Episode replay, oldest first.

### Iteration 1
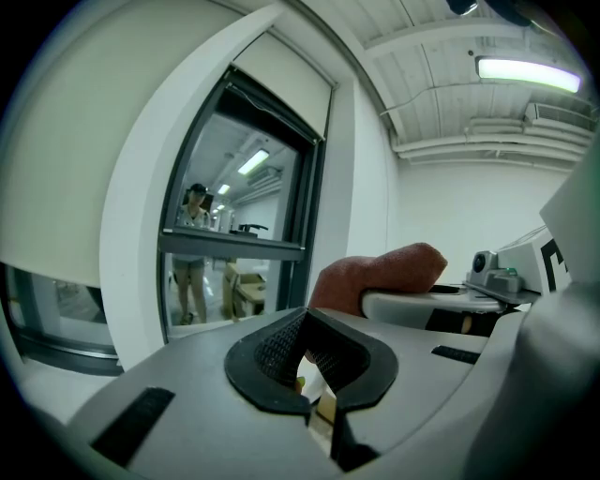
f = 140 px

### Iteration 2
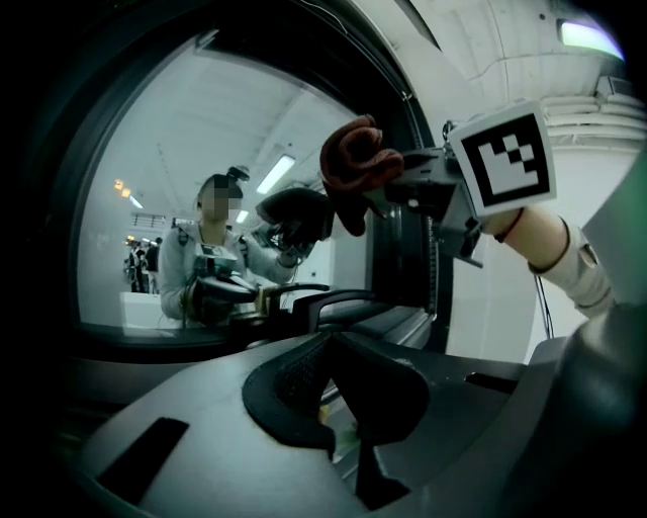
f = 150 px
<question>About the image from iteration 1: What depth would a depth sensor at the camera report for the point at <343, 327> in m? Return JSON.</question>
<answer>{"result_m": 0.073}</answer>
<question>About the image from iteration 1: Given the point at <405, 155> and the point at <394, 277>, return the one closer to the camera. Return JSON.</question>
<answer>{"result": "point at <394, 277>"}</answer>
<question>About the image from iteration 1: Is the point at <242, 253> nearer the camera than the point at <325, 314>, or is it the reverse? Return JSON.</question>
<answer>{"result": "point at <325, 314>"}</answer>
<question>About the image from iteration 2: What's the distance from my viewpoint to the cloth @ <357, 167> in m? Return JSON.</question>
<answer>{"result_m": 0.122}</answer>
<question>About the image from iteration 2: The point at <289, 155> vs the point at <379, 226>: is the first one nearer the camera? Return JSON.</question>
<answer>{"result": false}</answer>
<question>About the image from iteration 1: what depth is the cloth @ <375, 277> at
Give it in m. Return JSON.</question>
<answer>{"result_m": 0.111}</answer>
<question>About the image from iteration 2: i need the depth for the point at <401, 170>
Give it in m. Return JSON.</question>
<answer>{"result_m": 0.124}</answer>
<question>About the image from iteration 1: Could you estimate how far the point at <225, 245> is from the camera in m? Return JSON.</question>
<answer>{"result_m": 0.565}</answer>
